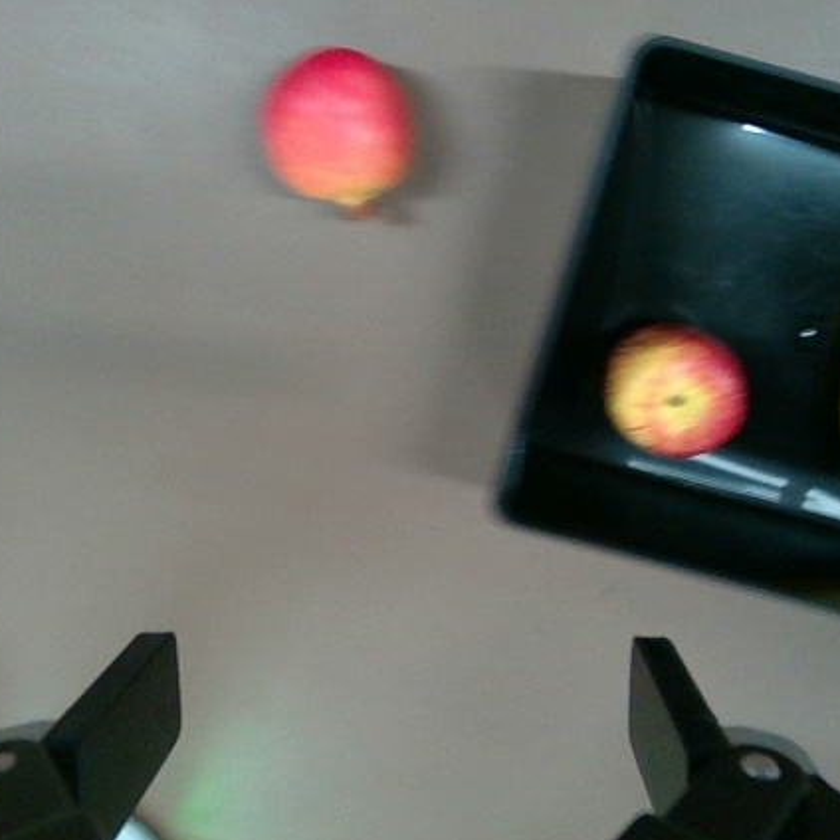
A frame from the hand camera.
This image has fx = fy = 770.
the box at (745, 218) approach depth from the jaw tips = 28.7 cm.
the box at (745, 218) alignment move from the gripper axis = Right by 17.8 cm; up by 13.4 cm.
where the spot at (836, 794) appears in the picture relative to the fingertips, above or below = Below.
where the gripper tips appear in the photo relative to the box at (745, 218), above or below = Below.
